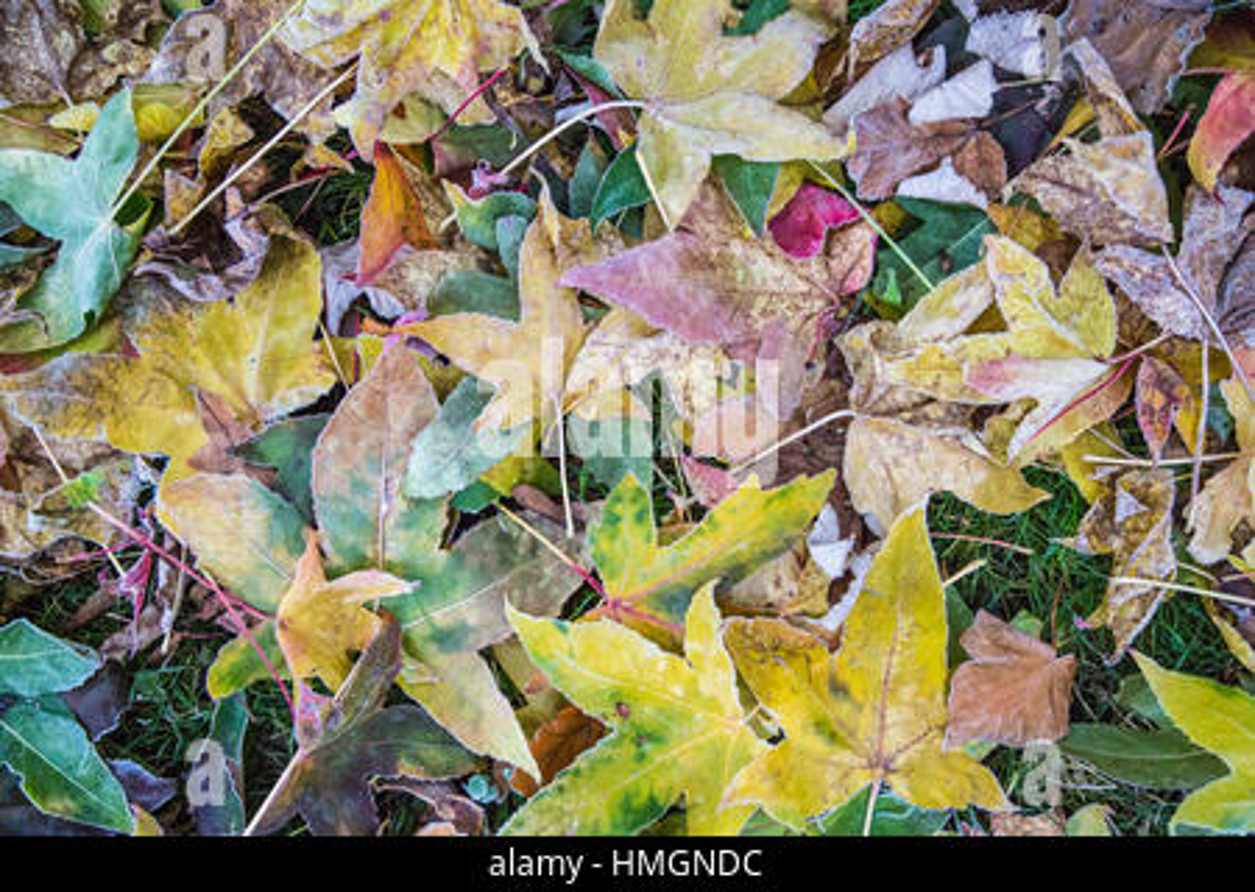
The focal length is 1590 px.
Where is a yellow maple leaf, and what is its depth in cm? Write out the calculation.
Location: (860, 698)
Edges: (799, 826), (921, 505)
Apparent size = √((921 − 799)² + (826 − 505)²) = 343 px
True size ≈ 10.9 cm
Depth = focal length × true size ÷ apparent size = 1590 × 10.9 ÷ 343 = 50.5 cm
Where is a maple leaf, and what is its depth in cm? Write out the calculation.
Location: (419, 558)
Edges: (358, 386), (525, 765)
Apparent size = √((525 − 358)² + (765 − 386)²) = 414 px
True size ≈ 13.6 cm
Depth = focal length × true size ÷ apparent size = 1590 × 13.6 ÷ 414 = 52.2 cm
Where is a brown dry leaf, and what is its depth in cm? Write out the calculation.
Location: (1103, 171)
Edges: (1083, 43), (1116, 243)
Apparent size = √((1116 − 1083)² + (243 − 43)²) = 203 px
True size ≈ 6.6 cm
Depth = focal length × true size ÷ apparent size = 1590 × 6.6 ÷ 203 = 51.7 cm
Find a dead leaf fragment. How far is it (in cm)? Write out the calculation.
Location: (1008, 687)
Edges: (977, 614), (1036, 742)
Apparent size = √((1036 − 977)² + (742 − 614)²) = 141 px
True size ≈ 4.7 cm
Depth = focal length × true size ÷ apparent size = 1590 × 4.7 ÷ 141 = 53.0 cm
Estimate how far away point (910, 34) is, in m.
0.528
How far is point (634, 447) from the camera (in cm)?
53.0
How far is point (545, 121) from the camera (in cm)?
55.0
